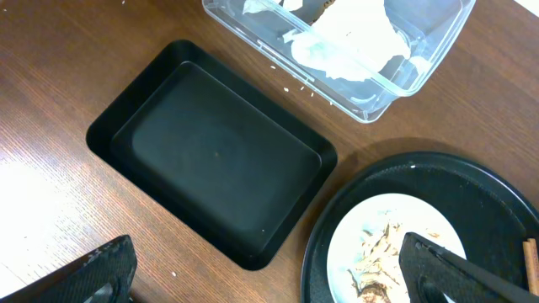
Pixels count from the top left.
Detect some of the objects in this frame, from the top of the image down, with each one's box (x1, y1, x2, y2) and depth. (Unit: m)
clear plastic container: [202, 0, 475, 123], 0.413 m
white crumpled tissue: [291, 0, 411, 81], 0.416 m
black rectangular tray: [87, 40, 337, 270], 0.374 m
white object: [409, 56, 432, 74], 0.359 m
black round tray: [301, 152, 539, 303], 0.389 m
white round plate: [327, 194, 466, 303], 0.368 m

